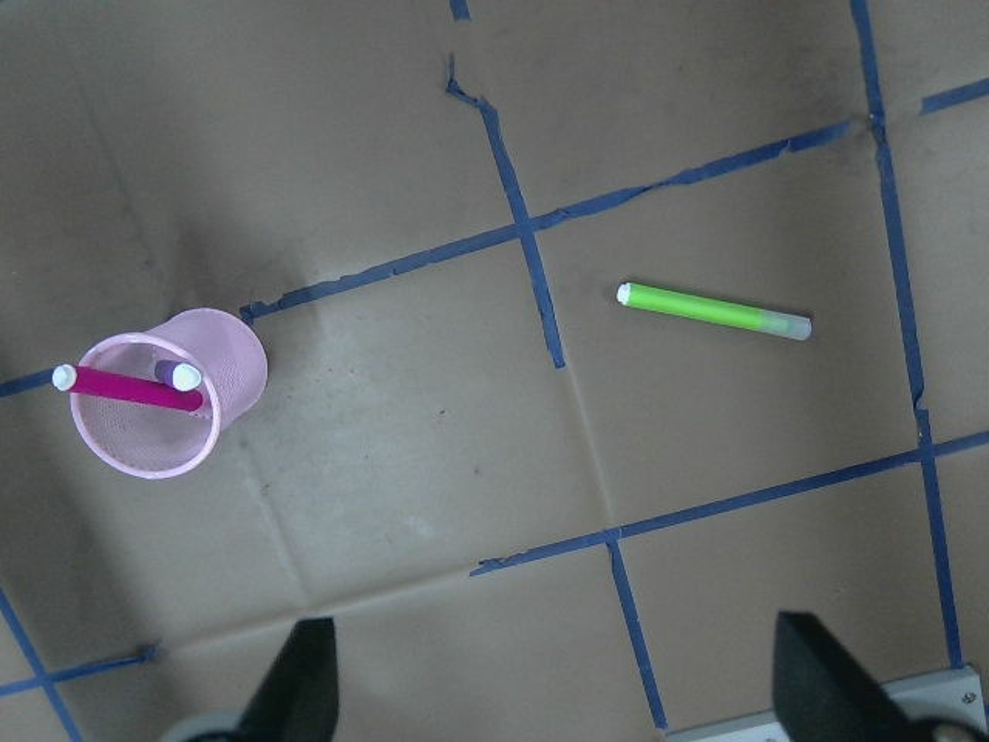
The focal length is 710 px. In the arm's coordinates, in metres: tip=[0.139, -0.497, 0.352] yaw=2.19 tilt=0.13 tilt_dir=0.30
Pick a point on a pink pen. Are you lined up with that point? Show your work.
Pink pen: pixel (81, 379)
Spot straight below the gripper: (535, 346)
Offset right in the picture ≈ -0.257 m
Offset up in the picture ≈ 0.004 m
Picture right, in the arm's axes = (cos(yaw), sin(yaw)) = (cos(2.19), sin(2.19)) = (-0.580, 0.814)
Picture up, in the arm's axes = (-sin(yaw), cos(yaw)) = (-0.814, -0.580)
Move = offset right · picture right + offset up · picture up = -0.257 · (-0.580, 0.814) + 0.004 · (-0.814, -0.580) = (0.146, -0.212) m
Target = tip + move = (0.139, -0.497) + (0.146, -0.212) = (0.285, -0.709) m
Length of the move = √(0.146² + (-0.212)²) = 0.257 m
Lined up (within 0.02 m)? 0.257 ≥ 0.02, so no
